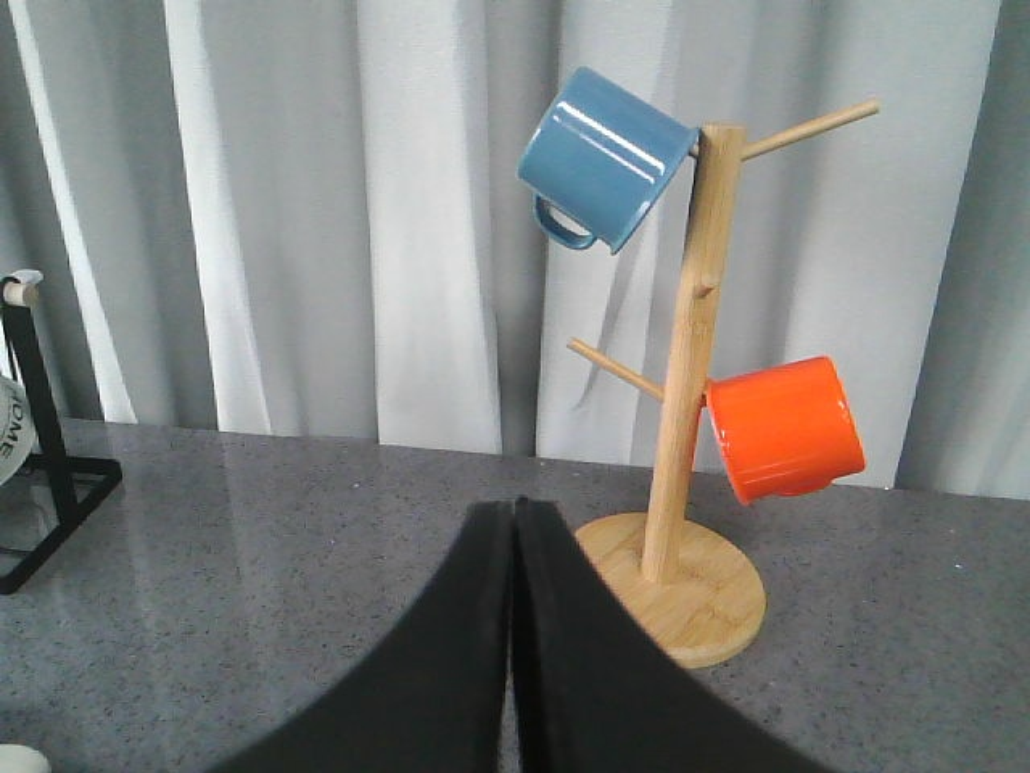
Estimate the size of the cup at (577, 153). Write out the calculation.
Real size ≈ 6.6 cm
Edges: (538, 127), (652, 202)
Apparent size = sqrt((652 - 538)^2 + (202 - 127)^2) = 136 px
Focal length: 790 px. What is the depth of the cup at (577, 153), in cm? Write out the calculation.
Distance from the camera = focal length * real size / apparent size = 790 * 6.6 / 136 = 38.3 cm
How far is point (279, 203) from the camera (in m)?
0.601
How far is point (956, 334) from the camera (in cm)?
57.0
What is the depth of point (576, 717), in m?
0.063
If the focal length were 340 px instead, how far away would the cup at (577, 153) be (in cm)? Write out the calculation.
Distance from the camera = focal length * real size / apparent size = 340 * 6.6 / 136 = 16.5 cm
